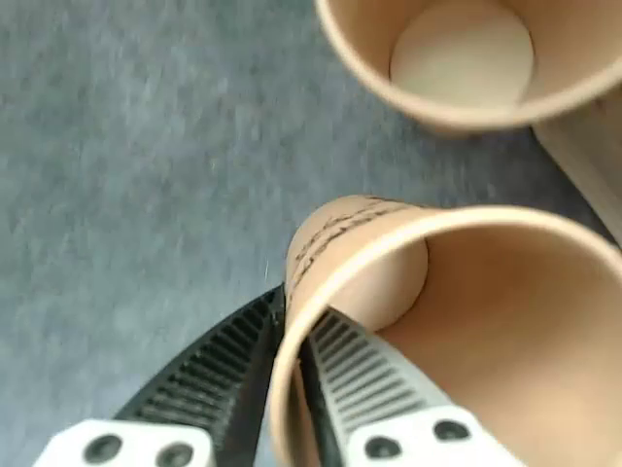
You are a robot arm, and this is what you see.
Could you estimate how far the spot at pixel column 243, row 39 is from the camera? Close to 7.4 inches.
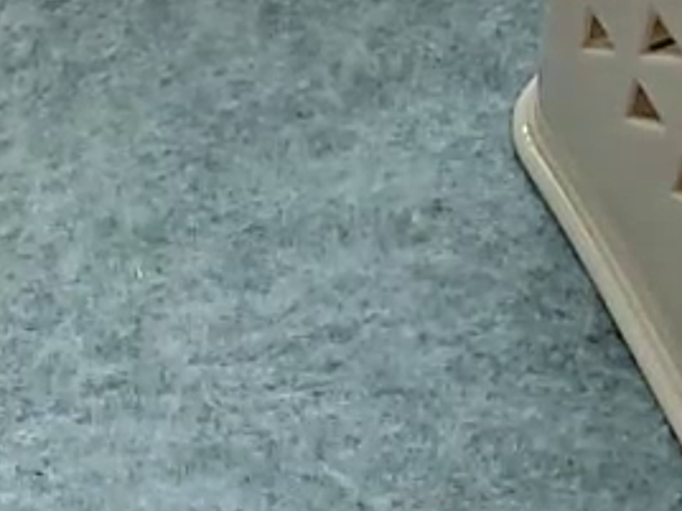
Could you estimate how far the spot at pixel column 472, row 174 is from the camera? Close to 9.3 inches.
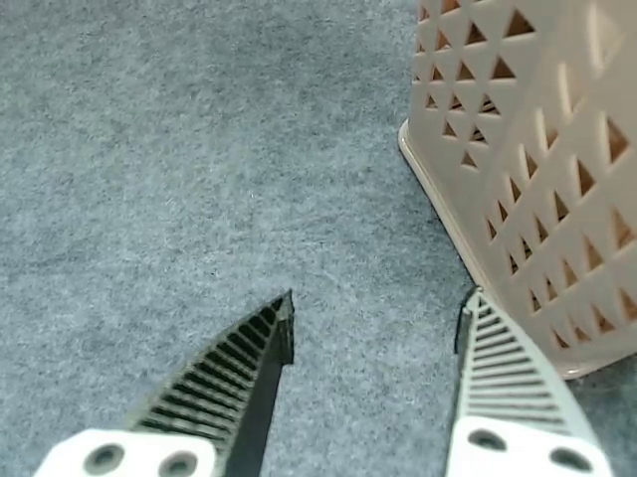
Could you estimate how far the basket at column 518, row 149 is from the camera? Close to 5.2 inches.
